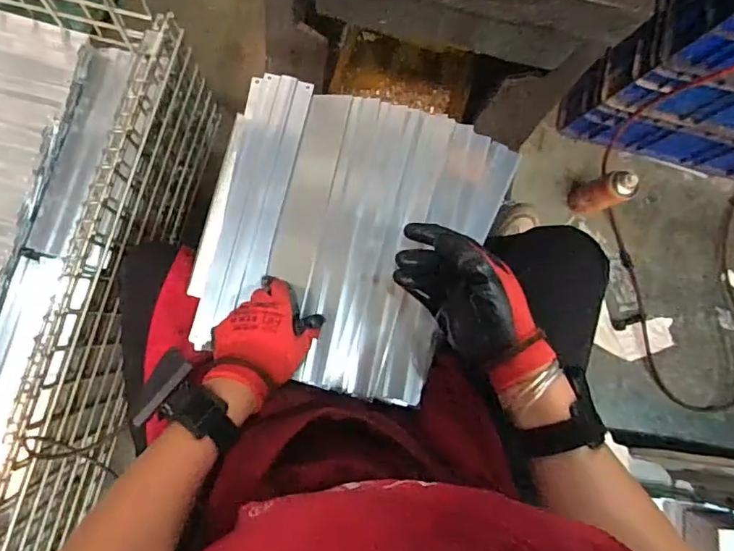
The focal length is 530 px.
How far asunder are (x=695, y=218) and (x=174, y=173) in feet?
3.946

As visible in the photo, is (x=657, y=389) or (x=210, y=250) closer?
(x=210, y=250)

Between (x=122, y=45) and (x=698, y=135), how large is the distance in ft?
3.743

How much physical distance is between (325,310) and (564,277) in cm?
26.9

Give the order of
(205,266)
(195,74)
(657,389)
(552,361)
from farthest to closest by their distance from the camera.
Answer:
(657,389)
(195,74)
(205,266)
(552,361)

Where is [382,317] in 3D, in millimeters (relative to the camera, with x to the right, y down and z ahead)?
(13, 44, 586)

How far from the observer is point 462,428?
540 mm

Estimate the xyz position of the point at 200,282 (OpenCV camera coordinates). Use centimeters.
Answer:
(-19.5, 0.8, 59.4)

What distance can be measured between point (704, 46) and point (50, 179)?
1.048 metres

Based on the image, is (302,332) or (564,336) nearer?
(302,332)

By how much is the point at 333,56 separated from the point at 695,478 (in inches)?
39.39

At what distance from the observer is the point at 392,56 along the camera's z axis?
1.111m

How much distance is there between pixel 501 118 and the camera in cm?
85.8

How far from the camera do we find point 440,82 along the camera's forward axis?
1.128m

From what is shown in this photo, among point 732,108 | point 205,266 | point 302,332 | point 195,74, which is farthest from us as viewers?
point 732,108

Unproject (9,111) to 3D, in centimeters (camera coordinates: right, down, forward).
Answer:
(-65.7, -30.0, 88.5)

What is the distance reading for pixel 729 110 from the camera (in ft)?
3.493

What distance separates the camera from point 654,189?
1330mm

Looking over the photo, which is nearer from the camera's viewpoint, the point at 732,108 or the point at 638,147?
the point at 732,108

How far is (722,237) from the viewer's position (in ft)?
4.424

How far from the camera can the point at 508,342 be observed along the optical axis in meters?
0.448

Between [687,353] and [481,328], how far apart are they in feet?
3.273

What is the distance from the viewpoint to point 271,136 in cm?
61.3
